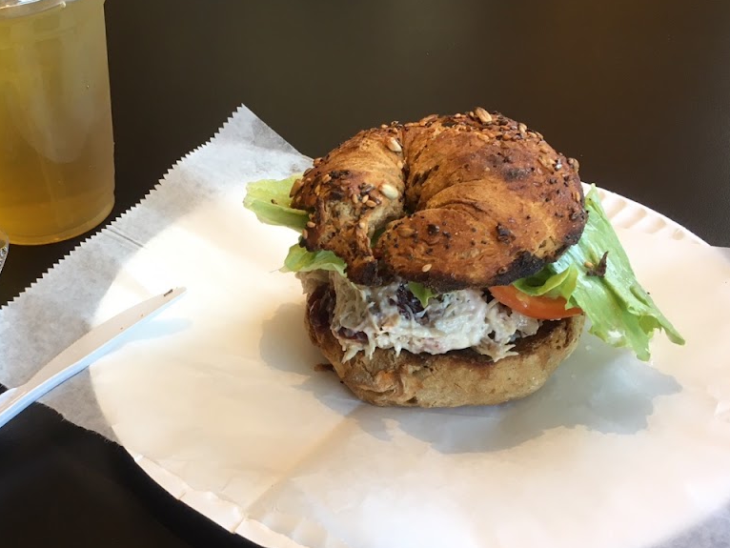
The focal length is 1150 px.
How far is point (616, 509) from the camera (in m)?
0.344
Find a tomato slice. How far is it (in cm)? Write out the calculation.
Position in the image: (533, 303)
Edge pixels: (488, 291), (578, 314)
Size in the image = √((578 − 488)² + (314 − 291)²) = 93 px
True size ≈ 3.2 cm
Distance = focal length × true size / size in the image = 1150 × 3.2 / 93 = 39.6 cm
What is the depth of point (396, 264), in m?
0.376
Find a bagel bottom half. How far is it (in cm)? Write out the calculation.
Position in the image: (445, 368)
Edge pixels: (331, 363), (555, 368)
Size in the image = √((555 − 331)² + (368 − 363)²) = 224 px
True size ≈ 7.7 cm
Distance = focal length × true size / size in the image = 1150 × 7.7 / 224 = 39.5 cm
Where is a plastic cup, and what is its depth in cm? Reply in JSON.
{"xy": [12, 62], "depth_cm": 45.0}
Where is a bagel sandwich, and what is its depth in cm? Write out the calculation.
Position in the image: (454, 262)
Edge pixels: (245, 204), (677, 331)
Size in the image = √((677 − 245)² + (331 − 204)²) = 450 px
True size ≈ 15.4 cm
Distance = focal length × true size / size in the image = 1150 × 15.4 / 450 = 39.4 cm
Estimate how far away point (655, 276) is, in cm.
42.9
